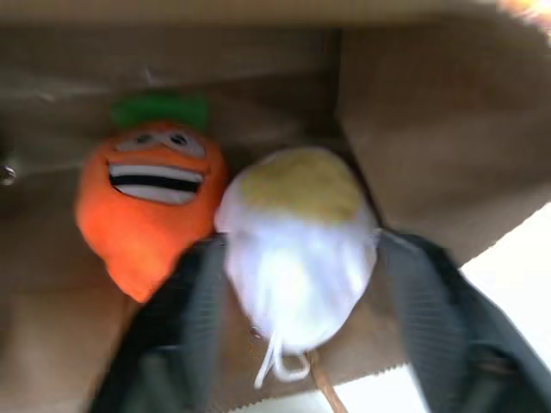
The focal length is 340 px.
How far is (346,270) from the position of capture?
0.384 ft

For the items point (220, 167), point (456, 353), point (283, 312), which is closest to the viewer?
point (456, 353)

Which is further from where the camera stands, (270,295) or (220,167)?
(220,167)

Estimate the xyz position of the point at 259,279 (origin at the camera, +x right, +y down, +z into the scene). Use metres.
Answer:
(-0.004, 0.025, 0.116)

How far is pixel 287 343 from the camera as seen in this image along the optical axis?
0.12 meters

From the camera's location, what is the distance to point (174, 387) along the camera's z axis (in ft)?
0.21

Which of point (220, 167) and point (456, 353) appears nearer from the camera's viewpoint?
point (456, 353)

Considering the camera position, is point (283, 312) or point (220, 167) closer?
point (283, 312)

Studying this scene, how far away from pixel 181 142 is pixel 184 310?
0.376 ft

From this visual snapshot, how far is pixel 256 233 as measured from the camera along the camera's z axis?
0.13 metres

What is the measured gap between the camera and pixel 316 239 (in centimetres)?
12.0

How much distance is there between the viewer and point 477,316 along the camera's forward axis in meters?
0.07

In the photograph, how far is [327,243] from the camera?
12.0 centimetres

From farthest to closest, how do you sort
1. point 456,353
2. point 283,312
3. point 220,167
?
1. point 220,167
2. point 283,312
3. point 456,353

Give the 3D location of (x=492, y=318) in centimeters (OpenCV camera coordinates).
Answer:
(4.3, 2.2, 6.5)

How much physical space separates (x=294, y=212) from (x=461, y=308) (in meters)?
0.07

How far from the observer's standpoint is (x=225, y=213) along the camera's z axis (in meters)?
0.14

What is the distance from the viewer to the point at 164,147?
0.16 m

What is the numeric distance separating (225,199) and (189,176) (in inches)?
1.05

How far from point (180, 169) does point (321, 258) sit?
7.9 cm

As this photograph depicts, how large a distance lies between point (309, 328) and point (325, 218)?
0.129 ft

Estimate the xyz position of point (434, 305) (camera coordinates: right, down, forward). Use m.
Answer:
(0.035, 0.021, 0.073)

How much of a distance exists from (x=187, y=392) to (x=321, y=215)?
7.8 centimetres
